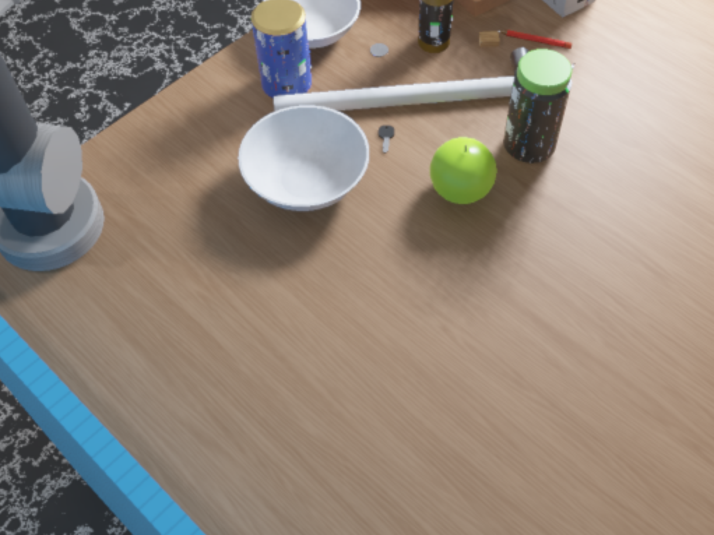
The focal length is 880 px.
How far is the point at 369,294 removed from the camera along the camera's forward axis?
3.205ft

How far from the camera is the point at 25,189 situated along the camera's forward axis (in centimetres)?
89.4

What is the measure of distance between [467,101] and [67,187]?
50.4 cm

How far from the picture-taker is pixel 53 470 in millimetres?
1611

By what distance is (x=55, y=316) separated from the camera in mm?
972

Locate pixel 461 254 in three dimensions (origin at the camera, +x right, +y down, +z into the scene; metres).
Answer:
(0.120, -0.015, 1.001)

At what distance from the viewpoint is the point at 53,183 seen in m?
0.914

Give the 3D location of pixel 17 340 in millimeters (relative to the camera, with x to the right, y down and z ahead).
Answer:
(-260, 55, 687)

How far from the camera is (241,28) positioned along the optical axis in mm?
2214

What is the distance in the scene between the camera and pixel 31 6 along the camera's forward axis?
2275 millimetres

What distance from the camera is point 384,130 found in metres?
1.099

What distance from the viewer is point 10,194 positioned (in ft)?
2.964

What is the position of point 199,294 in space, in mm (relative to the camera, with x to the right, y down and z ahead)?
(-175, 29, 983)
